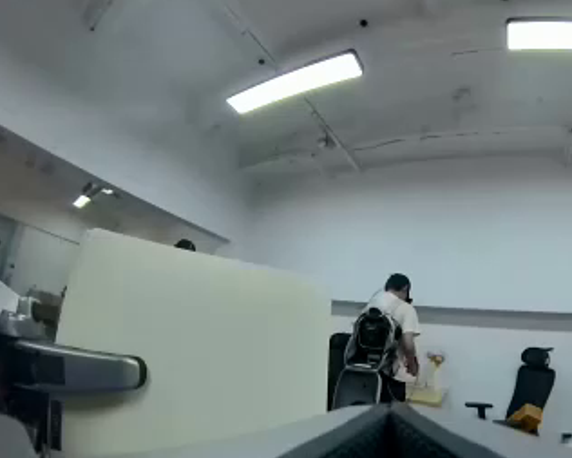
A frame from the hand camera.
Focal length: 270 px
Input: How far does the camera sit from the spot at (507,76)?
Output: 5.3 feet
Input: Determine the distance from the spot at (230,57) to the spot at (326,210).
Output: 6.1 feet
Input: Checking: how far is the spot at (426,171) from my camera right now?
Output: 8.4 feet
Input: Say the depth of the spot at (433,337).
Output: 6.6 feet
Input: Now determine: the spot at (306,58) or the spot at (326,210), which is farther from the camera?
Output: the spot at (326,210)
Input: I need the actual distance from the spot at (426,171) to the spot at (534,205), not the on-screen one.
Output: 3.8 feet
